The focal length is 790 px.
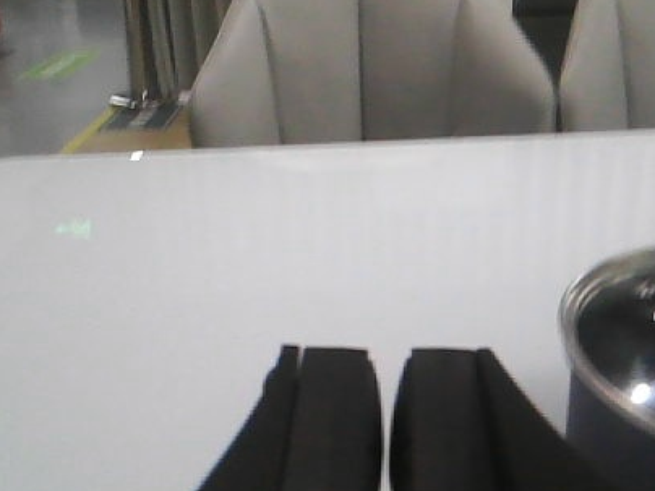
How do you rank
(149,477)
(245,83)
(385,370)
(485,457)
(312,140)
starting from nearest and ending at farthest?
(485,457), (149,477), (385,370), (245,83), (312,140)

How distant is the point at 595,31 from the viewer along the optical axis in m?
1.068

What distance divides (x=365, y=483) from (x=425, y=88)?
1064mm

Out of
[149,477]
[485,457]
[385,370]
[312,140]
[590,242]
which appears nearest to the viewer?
[485,457]

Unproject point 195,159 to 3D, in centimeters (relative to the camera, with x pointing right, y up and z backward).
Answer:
(-13.9, 9.1, -84.9)

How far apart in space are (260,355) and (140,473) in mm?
113

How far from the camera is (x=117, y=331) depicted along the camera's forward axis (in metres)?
0.531

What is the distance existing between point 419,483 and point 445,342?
0.414m

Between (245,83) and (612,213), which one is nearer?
(612,213)

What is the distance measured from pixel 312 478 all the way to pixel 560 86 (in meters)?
1.039

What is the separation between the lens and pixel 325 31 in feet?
3.655

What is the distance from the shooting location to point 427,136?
112.6 centimetres

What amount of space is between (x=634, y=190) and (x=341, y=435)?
679 mm

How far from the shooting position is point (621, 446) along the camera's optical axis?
0.945ft

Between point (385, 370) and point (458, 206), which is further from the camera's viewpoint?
point (458, 206)

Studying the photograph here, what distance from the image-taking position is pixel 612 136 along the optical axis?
0.852 m

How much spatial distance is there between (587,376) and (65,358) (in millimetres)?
331

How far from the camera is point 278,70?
1095mm

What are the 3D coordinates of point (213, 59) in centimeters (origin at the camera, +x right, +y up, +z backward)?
(-14.8, 24.3, -104.5)

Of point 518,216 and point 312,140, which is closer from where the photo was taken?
point 518,216

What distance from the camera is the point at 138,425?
439 millimetres

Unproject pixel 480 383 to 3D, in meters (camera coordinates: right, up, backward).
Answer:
(0.020, -0.018, -0.102)

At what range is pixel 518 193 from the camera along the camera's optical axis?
2.344 feet
